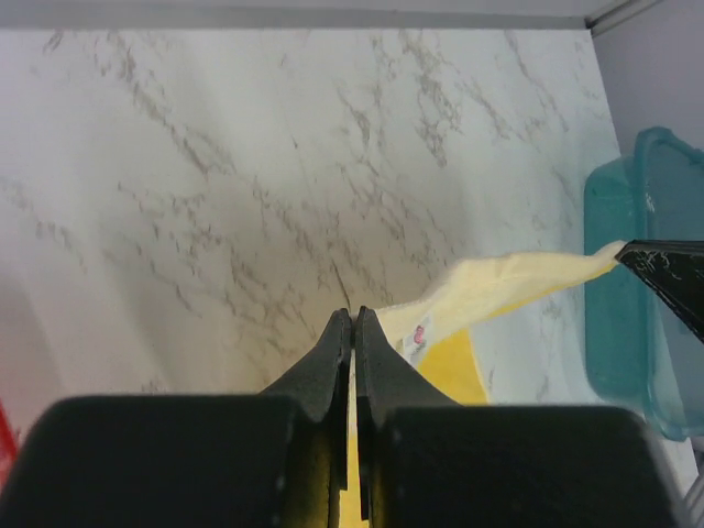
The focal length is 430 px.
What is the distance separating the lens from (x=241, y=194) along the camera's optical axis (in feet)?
1.019

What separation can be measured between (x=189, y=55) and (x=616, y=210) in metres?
0.472

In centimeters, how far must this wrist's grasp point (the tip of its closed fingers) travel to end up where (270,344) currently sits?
17.9

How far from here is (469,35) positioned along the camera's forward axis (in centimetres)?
46.4

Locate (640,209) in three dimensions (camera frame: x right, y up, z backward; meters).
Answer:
(0.309, 0.061, -0.468)

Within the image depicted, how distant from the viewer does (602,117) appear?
0.605m

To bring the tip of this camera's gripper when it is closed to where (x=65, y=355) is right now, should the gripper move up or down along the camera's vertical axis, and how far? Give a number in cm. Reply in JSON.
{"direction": "down", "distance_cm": 3.3}

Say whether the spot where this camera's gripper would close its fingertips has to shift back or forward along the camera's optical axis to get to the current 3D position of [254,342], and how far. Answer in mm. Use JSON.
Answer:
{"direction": "forward", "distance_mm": 157}

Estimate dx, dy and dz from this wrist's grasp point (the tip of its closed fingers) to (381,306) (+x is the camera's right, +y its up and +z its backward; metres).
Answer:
(0.021, -0.016, -0.220)

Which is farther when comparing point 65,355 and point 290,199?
point 290,199

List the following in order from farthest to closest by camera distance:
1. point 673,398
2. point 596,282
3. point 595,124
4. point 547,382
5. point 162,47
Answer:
point 673,398 → point 595,124 → point 596,282 → point 547,382 → point 162,47

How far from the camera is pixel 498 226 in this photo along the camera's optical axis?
46.1 centimetres

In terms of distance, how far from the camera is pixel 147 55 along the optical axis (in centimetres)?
28.4

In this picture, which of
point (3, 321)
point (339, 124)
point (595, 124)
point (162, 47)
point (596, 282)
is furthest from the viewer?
point (595, 124)

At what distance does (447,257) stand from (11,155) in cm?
33.5

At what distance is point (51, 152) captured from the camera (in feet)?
0.820

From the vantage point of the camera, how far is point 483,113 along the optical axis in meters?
0.465

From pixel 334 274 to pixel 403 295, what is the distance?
0.071 meters

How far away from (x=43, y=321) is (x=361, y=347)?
0.224m

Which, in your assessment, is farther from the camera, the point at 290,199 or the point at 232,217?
the point at 290,199

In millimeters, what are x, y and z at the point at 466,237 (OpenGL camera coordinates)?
(109, 29, -433)

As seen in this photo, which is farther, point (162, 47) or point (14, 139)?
point (162, 47)

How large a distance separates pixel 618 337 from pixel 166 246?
0.473 m

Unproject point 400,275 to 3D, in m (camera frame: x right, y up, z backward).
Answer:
(0.038, -0.009, -0.383)

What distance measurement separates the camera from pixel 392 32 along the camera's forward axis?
15.91 inches

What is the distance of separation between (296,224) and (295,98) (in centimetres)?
10.2

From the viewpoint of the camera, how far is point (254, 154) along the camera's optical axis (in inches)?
12.55
